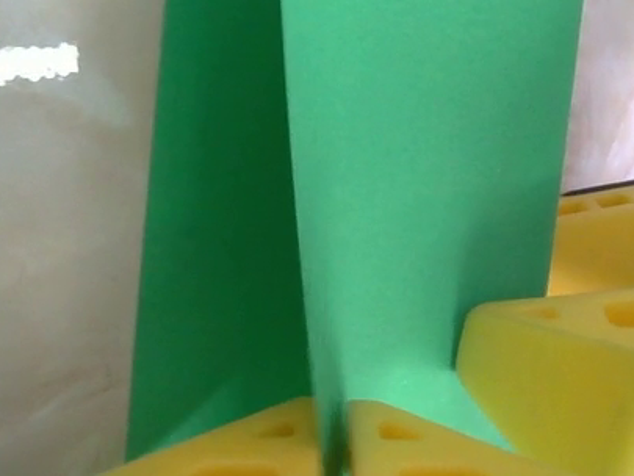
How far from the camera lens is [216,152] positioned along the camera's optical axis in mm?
88

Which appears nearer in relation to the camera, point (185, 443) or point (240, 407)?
point (185, 443)

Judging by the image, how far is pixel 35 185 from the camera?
74 mm

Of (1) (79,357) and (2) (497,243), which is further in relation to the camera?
(2) (497,243)

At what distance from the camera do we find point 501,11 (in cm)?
10.0

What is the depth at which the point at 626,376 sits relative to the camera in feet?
0.24

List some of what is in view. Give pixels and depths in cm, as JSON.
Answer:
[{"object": "paper", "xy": [426, 104], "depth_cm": 9.6}]

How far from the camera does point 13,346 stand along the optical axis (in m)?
0.08

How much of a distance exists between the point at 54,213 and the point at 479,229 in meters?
0.07

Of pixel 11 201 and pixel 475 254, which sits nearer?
pixel 11 201

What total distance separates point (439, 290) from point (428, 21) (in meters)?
0.04

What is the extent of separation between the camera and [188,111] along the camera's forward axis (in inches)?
3.32

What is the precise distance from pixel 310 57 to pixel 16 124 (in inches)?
1.46

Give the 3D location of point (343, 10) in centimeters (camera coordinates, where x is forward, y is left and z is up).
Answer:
(8.3, -0.4, 3.1)

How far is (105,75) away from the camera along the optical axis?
77mm

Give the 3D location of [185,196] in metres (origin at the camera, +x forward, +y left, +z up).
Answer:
(0.087, 0.018, 0.006)

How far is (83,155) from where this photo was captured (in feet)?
0.25
